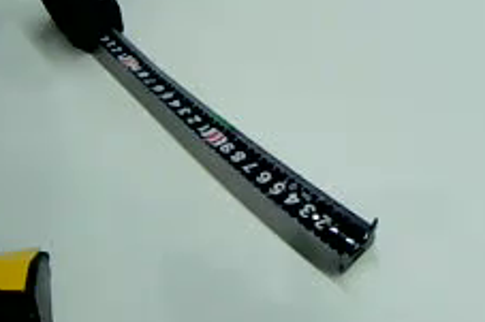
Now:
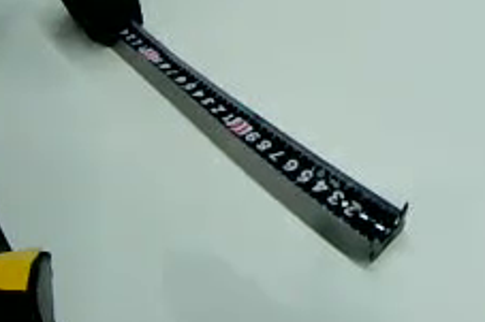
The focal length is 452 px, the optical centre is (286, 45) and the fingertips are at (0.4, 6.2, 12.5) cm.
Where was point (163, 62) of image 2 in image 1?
[142, 71]
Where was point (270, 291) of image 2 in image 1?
[243, 301]
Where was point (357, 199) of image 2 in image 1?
[329, 212]
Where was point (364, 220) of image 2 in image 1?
[335, 233]
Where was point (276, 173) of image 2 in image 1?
[250, 185]
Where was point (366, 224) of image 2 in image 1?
[336, 238]
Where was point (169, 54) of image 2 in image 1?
[148, 62]
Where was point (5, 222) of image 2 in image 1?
out of view
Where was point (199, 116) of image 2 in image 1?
[176, 125]
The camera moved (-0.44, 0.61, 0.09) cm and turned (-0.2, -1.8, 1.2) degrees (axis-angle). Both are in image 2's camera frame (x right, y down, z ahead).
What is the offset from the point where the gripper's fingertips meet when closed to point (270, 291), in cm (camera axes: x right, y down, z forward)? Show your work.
Match in image 1: (243, 301)
Lens distortion: too large to triangulate
Depth by eye ~ 18.4 cm
Right of the camera ~ -0.7 cm
Down from the camera ~ 11.2 cm
From the fingertips = (right, down, depth) - fingertips = (-0.7, 11.2, 18.4) - (0.4, 6.2, 12.5) = (-1.1, 5.0, 5.9) cm
Is that point where the fingertips would close? no
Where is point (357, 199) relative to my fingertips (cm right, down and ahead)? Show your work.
Match in image 1: (329, 212)
Lens distortion: too large to triangulate
Depth by eye ~ 19.9 cm
Right of the camera ~ 3.3 cm
Down from the camera ~ 7.1 cm
From the fingertips = (right, down, depth) - fingertips = (3.3, 7.1, 19.9) - (0.4, 6.2, 12.5) = (2.9, 0.9, 7.4) cm
Is that point where the fingertips would close? no
